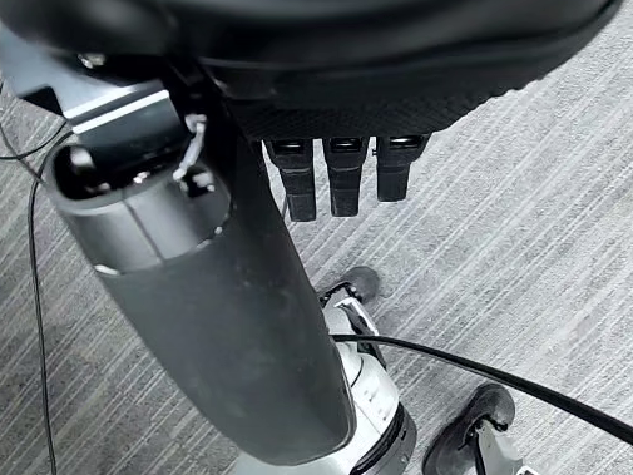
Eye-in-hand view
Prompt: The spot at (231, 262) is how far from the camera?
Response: 6.7 cm.

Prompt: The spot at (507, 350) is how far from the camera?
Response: 59.3 cm.

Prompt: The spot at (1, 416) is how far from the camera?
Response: 67.2 cm.

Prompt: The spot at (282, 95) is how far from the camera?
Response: 6.4 cm.

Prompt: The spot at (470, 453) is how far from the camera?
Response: 58.7 cm.

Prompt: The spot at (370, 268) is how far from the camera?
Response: 61.7 cm.

